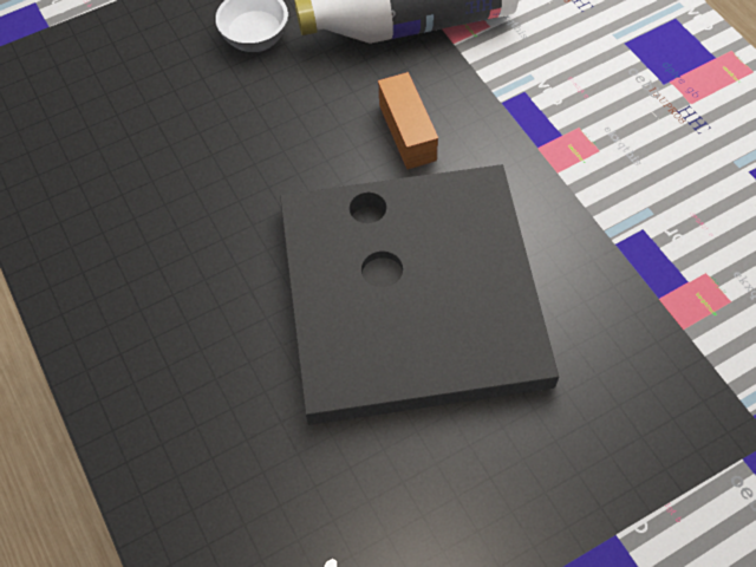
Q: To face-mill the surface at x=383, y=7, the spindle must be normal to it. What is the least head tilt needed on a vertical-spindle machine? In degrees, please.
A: 54
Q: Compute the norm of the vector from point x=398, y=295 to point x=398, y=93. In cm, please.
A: 18.2
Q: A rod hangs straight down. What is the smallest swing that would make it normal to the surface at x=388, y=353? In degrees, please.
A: 0
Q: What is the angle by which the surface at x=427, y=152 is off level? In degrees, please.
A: 90
